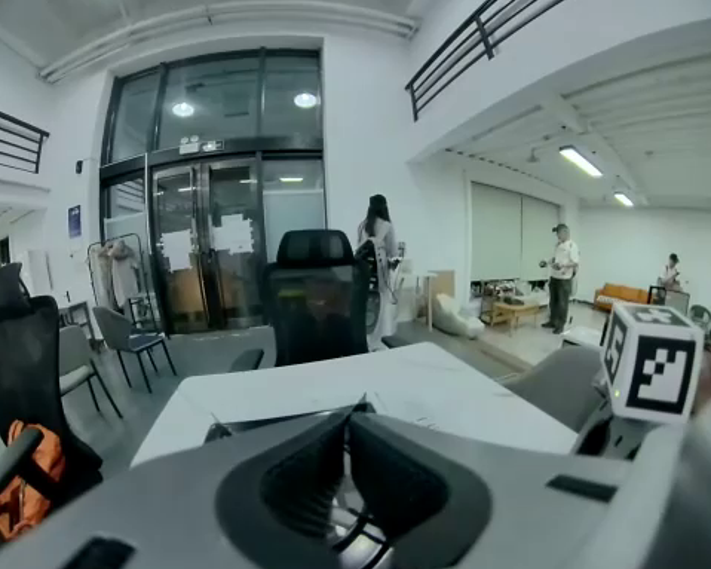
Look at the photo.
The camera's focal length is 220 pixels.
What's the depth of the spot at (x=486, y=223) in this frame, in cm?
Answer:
365.1
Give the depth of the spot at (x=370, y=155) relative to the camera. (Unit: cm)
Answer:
291.6
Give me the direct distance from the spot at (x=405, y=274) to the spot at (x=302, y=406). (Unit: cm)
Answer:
275.6
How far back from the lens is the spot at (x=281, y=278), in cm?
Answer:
98.3
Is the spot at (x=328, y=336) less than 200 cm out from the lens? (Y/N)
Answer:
Y
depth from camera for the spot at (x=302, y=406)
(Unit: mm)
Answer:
387
